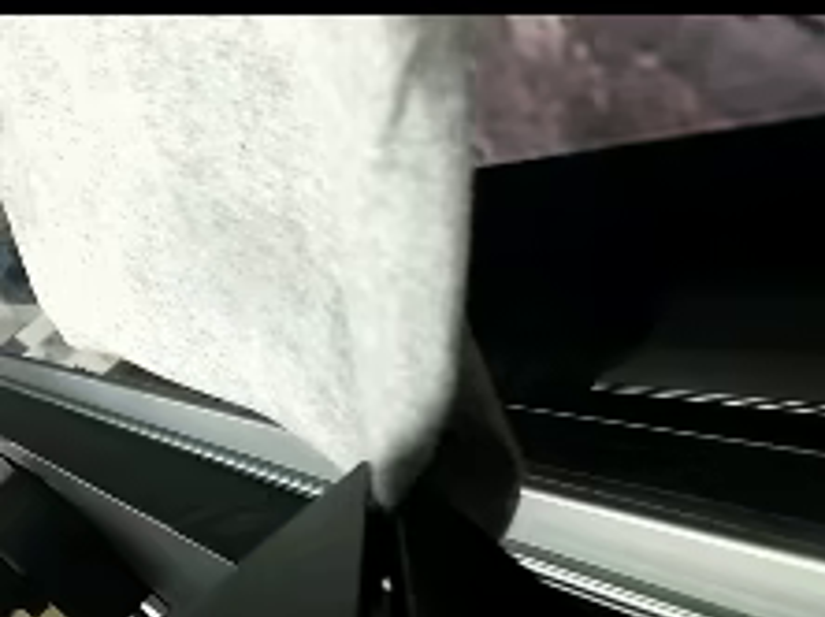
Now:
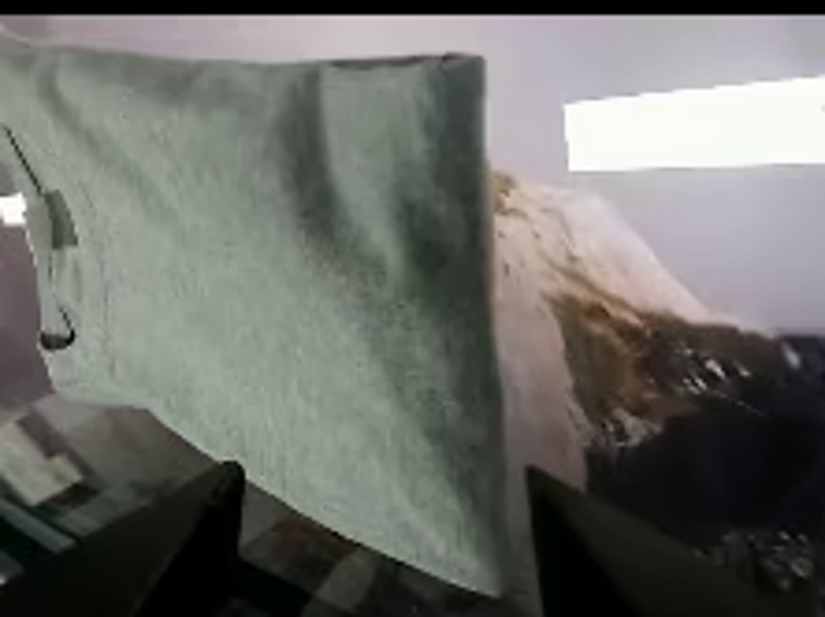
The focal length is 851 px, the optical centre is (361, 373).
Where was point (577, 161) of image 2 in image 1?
out of view
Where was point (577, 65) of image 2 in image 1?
out of view
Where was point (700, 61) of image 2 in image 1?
out of view
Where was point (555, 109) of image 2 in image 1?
out of view
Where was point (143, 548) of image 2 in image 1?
on the gripper
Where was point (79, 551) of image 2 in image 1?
on the gripper
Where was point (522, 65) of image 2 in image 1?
out of view
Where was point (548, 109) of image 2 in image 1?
out of view
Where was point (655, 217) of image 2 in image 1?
out of view
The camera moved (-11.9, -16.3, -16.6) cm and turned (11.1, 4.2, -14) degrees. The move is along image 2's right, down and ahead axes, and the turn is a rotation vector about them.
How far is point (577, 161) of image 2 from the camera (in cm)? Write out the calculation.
Same point in image 1: out of view, so can't triangulate
Estimated depth ≈ 24.5 cm
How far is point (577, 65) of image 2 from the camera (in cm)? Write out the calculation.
Same point in image 1: out of view, so can't triangulate
Estimated depth ≈ 23.3 cm
